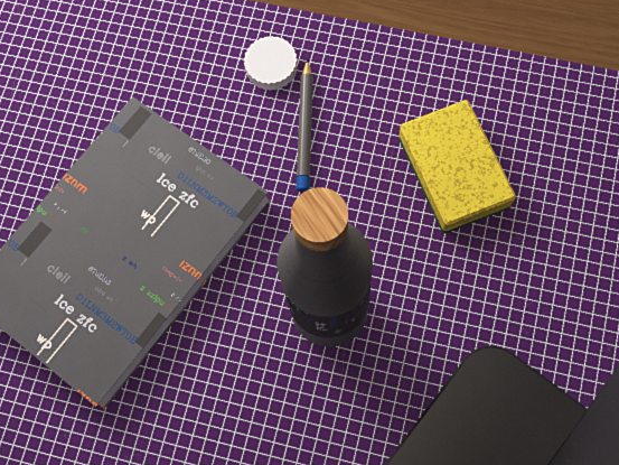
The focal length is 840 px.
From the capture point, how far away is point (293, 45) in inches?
28.81

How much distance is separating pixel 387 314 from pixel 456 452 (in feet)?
0.376

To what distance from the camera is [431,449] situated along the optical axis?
0.616 m

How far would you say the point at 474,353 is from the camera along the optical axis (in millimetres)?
635

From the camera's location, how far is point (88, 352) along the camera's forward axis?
0.636 metres

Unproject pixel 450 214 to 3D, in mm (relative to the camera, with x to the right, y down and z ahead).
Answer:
(109, -14, 653)

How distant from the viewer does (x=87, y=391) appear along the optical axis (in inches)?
24.69

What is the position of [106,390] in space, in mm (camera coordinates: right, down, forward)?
(-151, 118, 627)

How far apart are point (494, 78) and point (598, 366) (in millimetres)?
250

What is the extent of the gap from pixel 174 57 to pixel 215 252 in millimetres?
190

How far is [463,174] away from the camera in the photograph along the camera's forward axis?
2.172 feet

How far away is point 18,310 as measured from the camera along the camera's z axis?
2.127 feet

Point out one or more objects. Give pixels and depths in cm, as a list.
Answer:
- book (116,251): 65.9 cm
- bottle (325,269): 48.5 cm
- sponge (456,166): 66.4 cm
- pen (305,129): 69.6 cm

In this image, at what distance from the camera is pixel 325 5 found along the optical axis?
181.6cm
